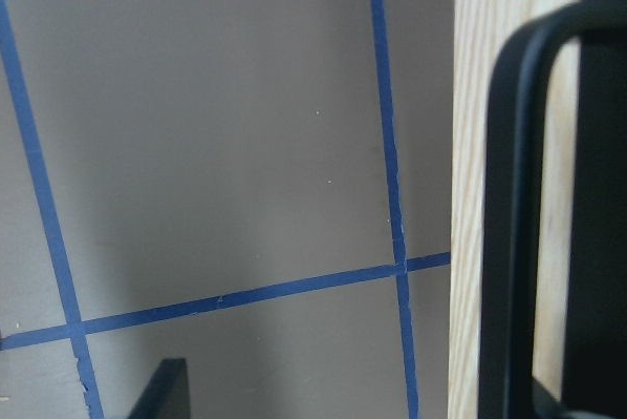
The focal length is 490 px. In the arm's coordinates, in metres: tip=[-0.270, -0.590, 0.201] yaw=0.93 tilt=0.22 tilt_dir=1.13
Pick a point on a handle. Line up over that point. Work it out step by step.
Handle: at (506, 272)
Going straight down, the gripper lands at: (261, 260)
Error right in the picture ~ 0.026 m
Error up in the picture ~ 0.041 m, after correcting for the viewing angle (in raw pixels, the point is below the landing spot)
Picture right, in the arm's axes = (cos(yaw), sin(yaw)) = (cos(0.93), sin(0.93)) = (0.598, 0.802)
Picture up, in the arm's axes = (-sin(yaw), cos(yaw)) = (-0.802, 0.598)
Move = error right * picture right + error up * picture up = 0.026 * (0.598, 0.802) + 0.041 * (-0.802, 0.598) = (-0.017, 0.045) m
Target = tip + move = (-0.270, -0.590) + (-0.017, 0.045) = (-0.287, -0.545) m
Length of the move = sqrt((-0.017)**2 + 0.045**2) = 0.048 m
Lined up before moving (within 0.02 m)? 0.048 >= 0.02, so no
